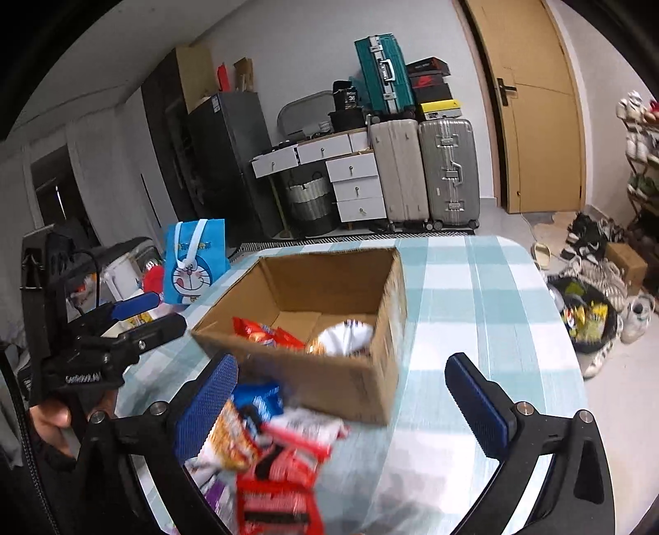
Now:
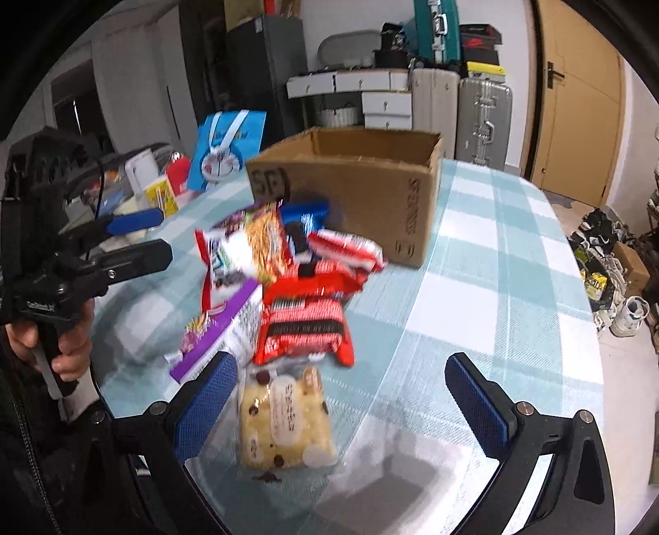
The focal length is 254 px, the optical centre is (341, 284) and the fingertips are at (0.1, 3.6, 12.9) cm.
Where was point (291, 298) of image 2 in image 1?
[258, 488]
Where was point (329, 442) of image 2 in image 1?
out of view
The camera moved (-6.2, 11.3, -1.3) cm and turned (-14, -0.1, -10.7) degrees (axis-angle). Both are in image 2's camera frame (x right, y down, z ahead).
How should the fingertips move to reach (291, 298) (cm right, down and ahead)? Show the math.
In image 1: (258, 488)
Lens distortion: too large to triangulate
Depth ≈ 21.9 cm
Right of the camera = (x - centre x) · depth / focal length = (291 - 341) · 21.9 / 254 = -4.3 cm
Down from the camera = (y - centre y) · depth / focal length = (298 - 284) · 21.9 / 254 = 1.2 cm
Offset = (right, down, depth) - fingertips = (-4.3, 1.2, 21.9) - (0.1, 3.6, 12.9) = (-4.4, -2.4, 9.0) cm
Between the fingers? no
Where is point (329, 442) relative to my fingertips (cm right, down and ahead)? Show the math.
In image 1: out of view, so can't triangulate
Depth ≈ 14.4 cm
Right of the camera ≈ -0.8 cm
Down from the camera ≈ 10.5 cm
Offset = (right, down, depth) - fingertips = (-0.8, 10.5, 14.4) - (0.1, 3.6, 12.9) = (-0.9, 6.9, 1.5) cm
Between the fingers? no
